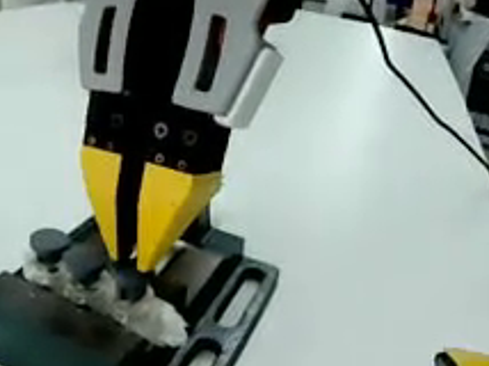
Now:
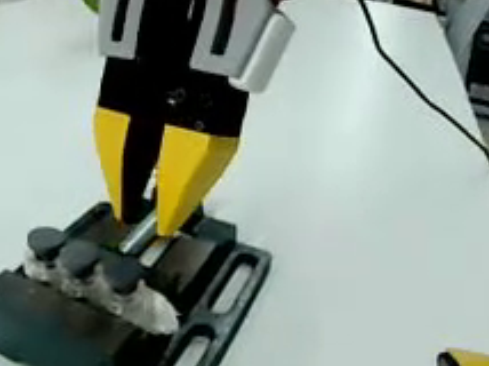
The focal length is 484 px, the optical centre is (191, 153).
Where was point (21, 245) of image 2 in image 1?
[22, 247]
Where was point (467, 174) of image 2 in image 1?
[470, 192]
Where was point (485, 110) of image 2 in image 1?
[484, 138]
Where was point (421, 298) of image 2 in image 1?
[429, 318]
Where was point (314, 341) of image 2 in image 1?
[321, 359]
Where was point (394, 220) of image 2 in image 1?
[400, 240]
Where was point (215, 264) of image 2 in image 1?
[222, 277]
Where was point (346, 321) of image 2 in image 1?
[353, 339]
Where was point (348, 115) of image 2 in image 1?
[353, 135]
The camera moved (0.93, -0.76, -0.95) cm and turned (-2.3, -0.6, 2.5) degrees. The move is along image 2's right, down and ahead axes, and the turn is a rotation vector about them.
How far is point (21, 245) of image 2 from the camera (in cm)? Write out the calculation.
In image 1: (22, 247)
Lens distortion: too large to triangulate
Depth ≈ 33.0 cm
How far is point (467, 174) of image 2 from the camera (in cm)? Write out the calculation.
In image 1: (470, 192)
Lens distortion: too large to triangulate
Depth ≈ 47.0 cm
